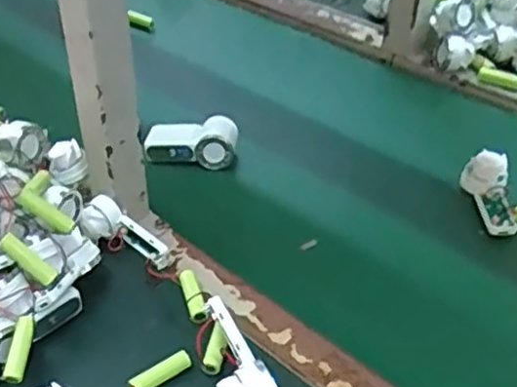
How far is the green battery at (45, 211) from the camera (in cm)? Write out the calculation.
Endpoints: (19, 193), (71, 231)
Real size ~ 5.2 cm
Apparent size = sqrt((71 - 19)**2 + (231 - 193)**2) = 64 px
Focal length ~ 700 px
Distance from the camera = focal length * real size / apparent size = 700 * 5.2 / 64 = 56.9 cm
